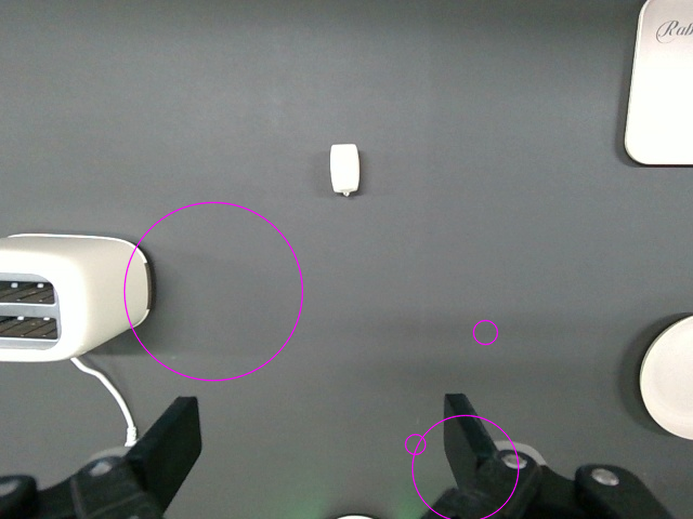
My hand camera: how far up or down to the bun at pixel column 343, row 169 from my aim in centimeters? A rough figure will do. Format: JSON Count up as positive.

{"up_cm": 15}

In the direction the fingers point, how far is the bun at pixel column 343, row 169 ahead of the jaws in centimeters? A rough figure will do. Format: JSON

{"value_cm": 41}

